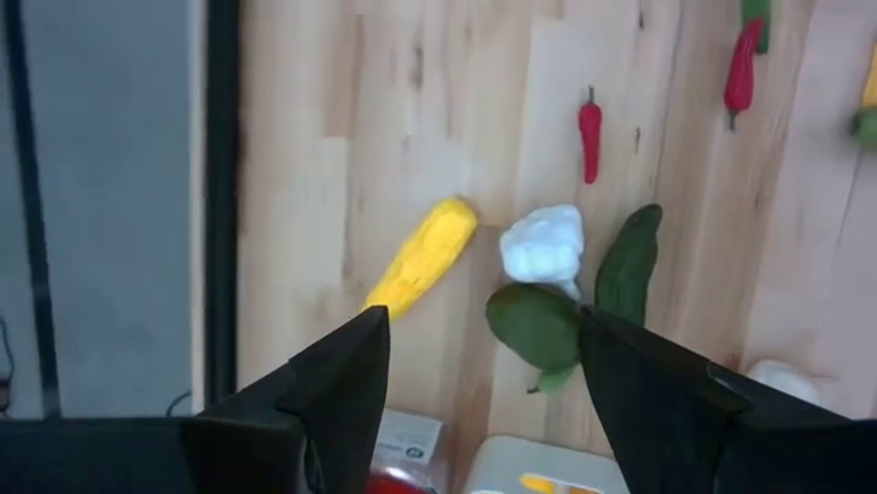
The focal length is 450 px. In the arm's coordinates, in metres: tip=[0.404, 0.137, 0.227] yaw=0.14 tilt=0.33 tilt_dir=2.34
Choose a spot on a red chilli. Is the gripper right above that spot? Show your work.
Red chilli: at (589, 111)
Spot straight below the gripper: (515, 258)
Error right in the picture ≈ 0.048 m
Error up in the picture ≈ 0.098 m
Picture right, in the arm's axes = (cos(yaw), sin(yaw)) = (cos(0.14), sin(0.14)) = (0.990, 0.140)
Picture up, in the arm's axes = (-sin(yaw), cos(yaw)) = (-0.140, 0.990)
Move = error right · picture right + error up · picture up = 0.048 · (0.990, 0.140) + 0.098 · (-0.140, 0.990) = (0.034, 0.104) m
Goal = tip + move = (0.404, 0.137) + (0.034, 0.104) = (0.438, 0.241) m
Distance to move = √(0.034² + 0.104²) = 0.109 m
Lined up (within 0.02 m)? 0.109 ≥ 0.02, so no
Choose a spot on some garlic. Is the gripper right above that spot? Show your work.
Garlic: at (543, 240)
Spot straight below the gripper: (515, 258)
Error right in the picture ≈ 0.017 m
Error up in the picture ≈ 0.012 m
Picture right, in the arm's axes = (cos(yaw), sin(yaw)) = (cos(0.14), sin(0.14)) = (0.990, 0.140)
Picture up, in the arm's axes = (-sin(yaw), cos(yaw)) = (-0.140, 0.990)
Move = error right · picture right + error up · picture up = 0.017 · (0.990, 0.140) + 0.012 · (-0.140, 0.990) = (0.015, 0.014) m
Goal = tip + move = (0.404, 0.137) + (0.015, 0.014) = (0.419, 0.151) m
Distance to move = √(0.015² + 0.014²) = 0.021 m
Lined up (within 0.02 m)? 0.021 ≥ 0.02, so no
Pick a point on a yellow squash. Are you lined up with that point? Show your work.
Yellow squash: at (433, 246)
Spot straight below the gripper: (515, 258)
Error right in the picture ≈ -0.057 m
Error up in the picture ≈ 0.006 m
Picture right, in the arm's axes = (cos(yaw), sin(yaw)) = (cos(0.14), sin(0.14)) = (0.990, 0.140)
Picture up, in the arm's axes = (-sin(yaw), cos(yaw)) = (-0.140, 0.990)
Move = error right · picture right + error up · picture up = -0.057 · (0.990, 0.140) + 0.006 · (-0.140, 0.990) = (-0.057, -0.002) m
Goal = tip + move = (0.404, 0.137) + (-0.057, -0.002) = (0.347, 0.135) m
Distance to move = √((-0.057)² + (-0.002)²) = 0.057 m
Lined up (within 0.02 m)? 0.057 ≥ 0.02, so no
